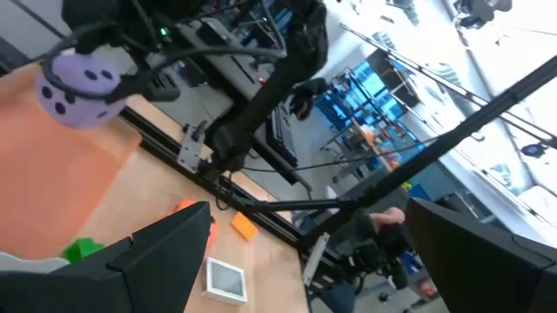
Which way should the end effector shift to line up with the purple die, left or right? Use a full sentence.

The purple die is positioned to the gripper's left.

Estimate how much forward motion is left before the fingertips draw even with the purple die. (Unit: centimetres) Use a full sentence.

In the gripper's forward direction, the gap from the tips to the purple die measures 29.1cm.

Hand frame: the purple die's up/down offset from the tool axis (centimetres)? Use a full sentence.

In the eye-in-hand camera, the up/down gap between the gripper's aim and the purple die is 4.0cm up.

